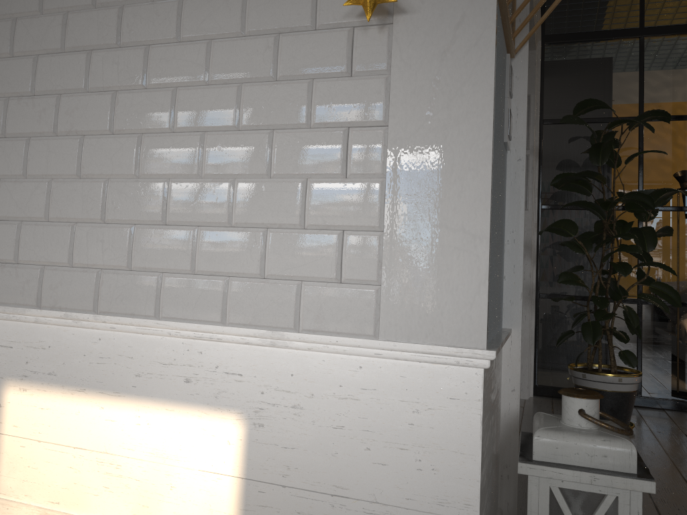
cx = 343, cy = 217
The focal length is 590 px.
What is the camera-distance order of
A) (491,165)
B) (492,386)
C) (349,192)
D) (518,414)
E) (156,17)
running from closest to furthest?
(491,165) < (349,192) < (492,386) < (156,17) < (518,414)

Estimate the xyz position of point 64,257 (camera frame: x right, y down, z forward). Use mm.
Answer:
(-751, 110, 1598)

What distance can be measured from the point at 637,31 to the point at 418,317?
3.37 metres

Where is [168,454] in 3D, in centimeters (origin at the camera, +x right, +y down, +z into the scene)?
(-43, 59, 147)

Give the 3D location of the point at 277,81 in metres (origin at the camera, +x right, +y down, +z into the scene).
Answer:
(-0.16, -0.33, 1.45)

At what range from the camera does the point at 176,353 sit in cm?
149

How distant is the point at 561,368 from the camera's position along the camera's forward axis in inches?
148

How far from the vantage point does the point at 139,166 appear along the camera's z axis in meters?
1.55

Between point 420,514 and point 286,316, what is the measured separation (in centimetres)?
51

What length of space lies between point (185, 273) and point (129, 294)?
156 millimetres

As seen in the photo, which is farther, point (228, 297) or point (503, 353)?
point (503, 353)

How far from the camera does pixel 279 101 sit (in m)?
1.43

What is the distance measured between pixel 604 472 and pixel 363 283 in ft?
2.24

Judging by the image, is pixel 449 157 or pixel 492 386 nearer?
pixel 449 157

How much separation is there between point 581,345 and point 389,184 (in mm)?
2929

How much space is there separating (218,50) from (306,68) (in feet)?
0.83

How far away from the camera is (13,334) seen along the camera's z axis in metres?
1.66

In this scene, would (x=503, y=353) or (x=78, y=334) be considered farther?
(x=503, y=353)

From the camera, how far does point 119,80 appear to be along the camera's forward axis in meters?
1.60

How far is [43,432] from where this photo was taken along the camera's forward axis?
1.59 metres

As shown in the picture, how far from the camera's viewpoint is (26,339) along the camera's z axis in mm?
1644

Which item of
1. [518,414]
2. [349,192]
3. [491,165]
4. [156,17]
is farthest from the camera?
[518,414]

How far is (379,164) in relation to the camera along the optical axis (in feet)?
4.39
